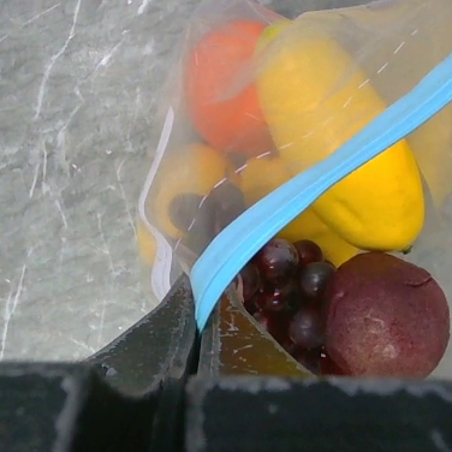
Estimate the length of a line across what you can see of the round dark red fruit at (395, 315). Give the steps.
Actual size ~ 5.1 cm
Edges: (323, 313), (448, 317)
Size in the image = sqrt((448 - 323)**2 + (317 - 313)**2) = 125 px
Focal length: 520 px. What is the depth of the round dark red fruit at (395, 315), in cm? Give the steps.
Distance from the camera = focal length * actual size / size in the image = 520 * 5.1 / 125 = 21.2 cm
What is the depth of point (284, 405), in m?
0.033
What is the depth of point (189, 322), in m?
0.098
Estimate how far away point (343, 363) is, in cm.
21.4
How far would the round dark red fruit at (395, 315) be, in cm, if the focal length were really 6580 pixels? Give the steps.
Distance from the camera = focal length * actual size / size in the image = 6580 * 5.1 / 125 = 268.5 cm
